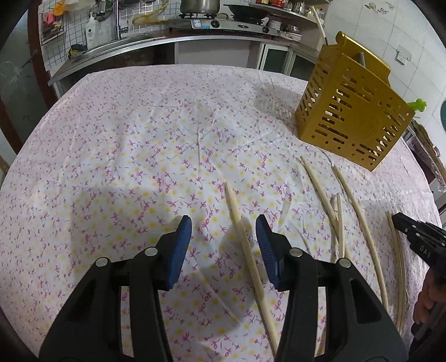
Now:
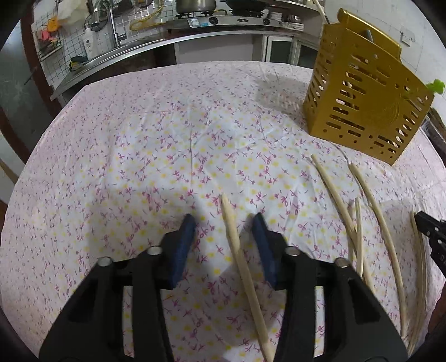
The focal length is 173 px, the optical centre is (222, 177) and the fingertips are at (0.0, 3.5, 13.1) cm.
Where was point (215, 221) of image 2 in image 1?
[219, 205]
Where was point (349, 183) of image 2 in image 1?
[331, 181]
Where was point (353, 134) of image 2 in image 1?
[337, 141]
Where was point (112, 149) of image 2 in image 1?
[123, 136]
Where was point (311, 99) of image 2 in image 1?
[303, 109]
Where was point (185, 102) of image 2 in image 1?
[191, 101]
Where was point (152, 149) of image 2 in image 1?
[161, 140]
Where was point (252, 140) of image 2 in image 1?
[251, 140]
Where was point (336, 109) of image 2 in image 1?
[324, 119]
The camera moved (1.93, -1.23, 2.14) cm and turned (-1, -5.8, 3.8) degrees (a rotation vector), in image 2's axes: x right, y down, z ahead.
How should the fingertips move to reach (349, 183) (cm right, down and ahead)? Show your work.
In image 1: (331, 181)
Lens distortion: too large to triangulate
Depth ≈ 13.7 cm
Right of the camera ≈ 12.5 cm
Down from the camera ≈ 0.6 cm
Offset = (right, down, depth) − fingertips = (12.5, 0.6, 13.7) − (0.0, 3.5, 13.1) = (12.5, -2.9, 0.6) cm
Is that point where the fingertips would close? no
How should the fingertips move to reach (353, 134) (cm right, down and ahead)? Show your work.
In image 1: (337, 141)
Lens distortion: too large to triangulate
Depth ≈ 15.5 cm
Right of the camera ≈ 15.4 cm
Down from the camera ≈ -5.1 cm
Offset = (right, down, depth) − fingertips = (15.4, -5.1, 15.5) − (0.0, 3.5, 13.1) = (15.4, -8.6, 2.4) cm
Is that point where the fingertips would close? no
